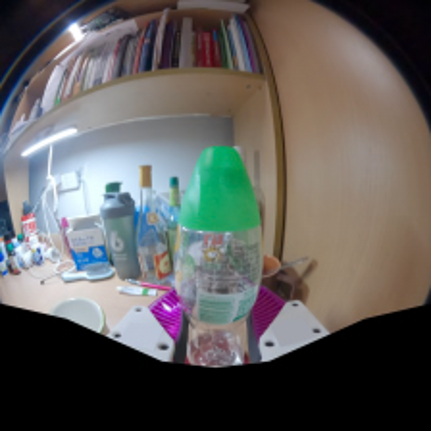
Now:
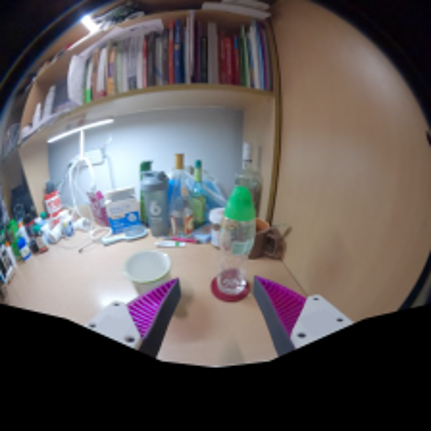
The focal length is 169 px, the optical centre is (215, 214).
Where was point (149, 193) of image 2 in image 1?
[107, 220]
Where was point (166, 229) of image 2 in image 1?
[135, 271]
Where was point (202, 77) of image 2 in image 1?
[173, 66]
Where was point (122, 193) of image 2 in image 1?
[86, 221]
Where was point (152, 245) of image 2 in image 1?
[113, 290]
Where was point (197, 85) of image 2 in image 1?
[164, 71]
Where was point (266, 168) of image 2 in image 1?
[267, 178]
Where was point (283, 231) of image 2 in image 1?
[303, 269]
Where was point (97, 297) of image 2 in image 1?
hidden
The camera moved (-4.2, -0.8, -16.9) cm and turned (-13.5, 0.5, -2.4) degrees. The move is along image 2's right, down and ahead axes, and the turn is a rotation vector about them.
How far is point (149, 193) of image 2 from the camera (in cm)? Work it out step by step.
Same point in image 1: (107, 220)
Lens distortion: too large to triangulate
Depth by eye ≈ 48.4 cm
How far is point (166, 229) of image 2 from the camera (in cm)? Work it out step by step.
Same point in image 1: (135, 271)
Lens distortion: too large to triangulate
Depth by eye ≈ 56.0 cm
